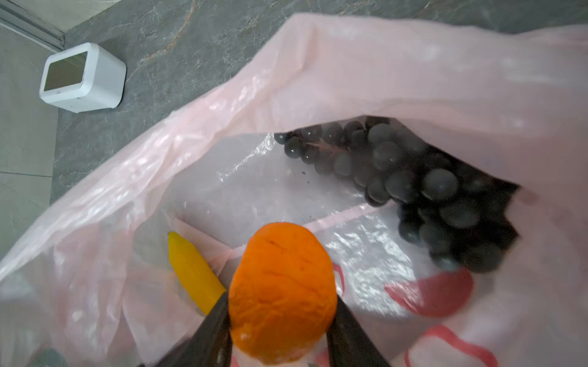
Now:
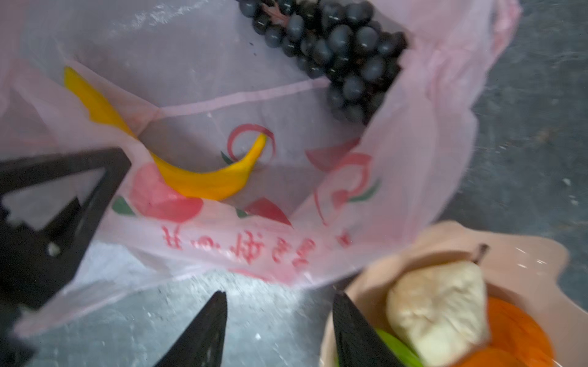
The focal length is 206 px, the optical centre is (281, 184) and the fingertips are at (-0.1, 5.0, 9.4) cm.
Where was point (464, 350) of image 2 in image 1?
out of view
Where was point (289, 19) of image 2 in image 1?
[336, 153]
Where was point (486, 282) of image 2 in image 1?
out of view
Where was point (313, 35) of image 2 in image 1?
[367, 169]
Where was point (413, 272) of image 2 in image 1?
out of view
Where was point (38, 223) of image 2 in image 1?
out of view
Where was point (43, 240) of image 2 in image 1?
out of view
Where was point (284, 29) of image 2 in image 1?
[333, 161]
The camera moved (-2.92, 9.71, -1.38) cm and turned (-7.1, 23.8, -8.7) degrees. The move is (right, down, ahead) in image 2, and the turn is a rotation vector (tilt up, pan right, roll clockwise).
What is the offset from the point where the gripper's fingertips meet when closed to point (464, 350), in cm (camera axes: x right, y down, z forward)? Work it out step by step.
In image 1: out of view, so can't triangulate
Estimated depth ≈ 15.3 cm
Right of the camera ≈ 13.7 cm
Down from the camera ≈ 11.6 cm
Offset = (right, down, depth) − fingertips = (13.7, 11.6, 15.3) − (-0.1, 5.0, 9.4) = (13.8, 6.6, 5.9) cm
Between the fingers? no
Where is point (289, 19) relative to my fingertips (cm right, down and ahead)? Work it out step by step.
In image 1: (336, 153)
Lens distortion: small
With the camera's turn undone = (336, 153) rotated by (7.1, -23.8, 8.7) degrees = (255, 129)
Shift in y = 129 − 19 = 110 px
Pixels from centre = 129 − 184 = -55 px
Depth = (focal length × move down − pixels from centre × move ahead) ÷ shift = (206 × 9.71 − (-55) × (-1.38)) ÷ 110 = (2000.26 − 75.9) ÷ 110 = 1924.36 ÷ 110 = 17.5 cm
Right of the camera ≈ 0.8 cm
Down from the camera ≈ -13.2 cm
Offset = (right, down, depth) − fingertips = (0.8, -13.2, 17.5) − (-0.1, 5.0, 9.4) = (0.9, -18.2, 8.1) cm
Between the fingers? no
